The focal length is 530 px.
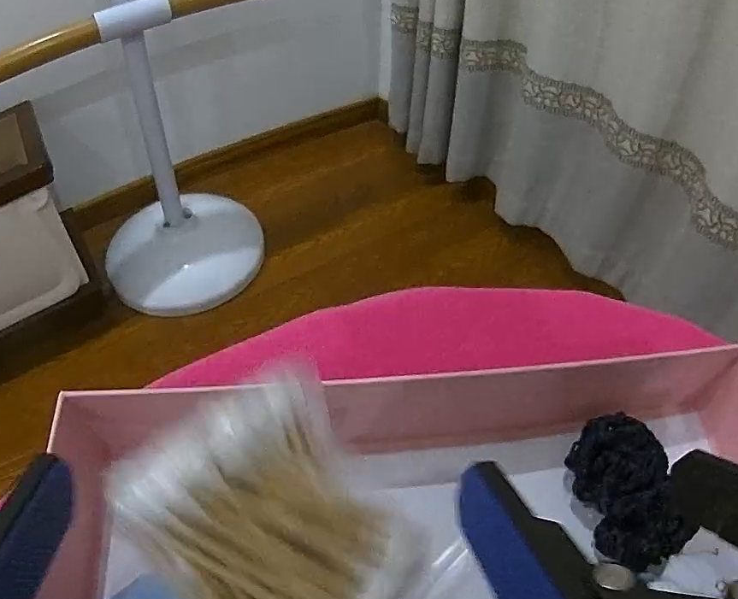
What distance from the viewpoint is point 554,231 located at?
132.7cm

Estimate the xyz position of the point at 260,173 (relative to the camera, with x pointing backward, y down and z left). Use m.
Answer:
(-1.574, -0.378, 0.316)

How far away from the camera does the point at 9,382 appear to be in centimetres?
107.8

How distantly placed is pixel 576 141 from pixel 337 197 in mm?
695

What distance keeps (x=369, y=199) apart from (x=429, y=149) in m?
0.228

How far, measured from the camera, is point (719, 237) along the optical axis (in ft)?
2.812

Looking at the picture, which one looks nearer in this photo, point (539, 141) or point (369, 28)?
point (539, 141)

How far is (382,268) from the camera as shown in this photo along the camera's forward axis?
1.373 metres

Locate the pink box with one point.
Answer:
(433, 399)

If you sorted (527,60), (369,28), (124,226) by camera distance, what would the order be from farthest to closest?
(369,28) > (124,226) > (527,60)

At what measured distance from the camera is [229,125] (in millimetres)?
1459

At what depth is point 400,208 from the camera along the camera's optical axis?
4.965ft

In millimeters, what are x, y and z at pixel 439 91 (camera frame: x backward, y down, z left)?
(-1322, -529, -196)

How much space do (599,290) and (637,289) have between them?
134mm

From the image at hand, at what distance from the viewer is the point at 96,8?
0.972 m

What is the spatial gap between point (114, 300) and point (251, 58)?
2.442 ft

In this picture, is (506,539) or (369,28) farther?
(369,28)

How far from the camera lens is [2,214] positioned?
819mm
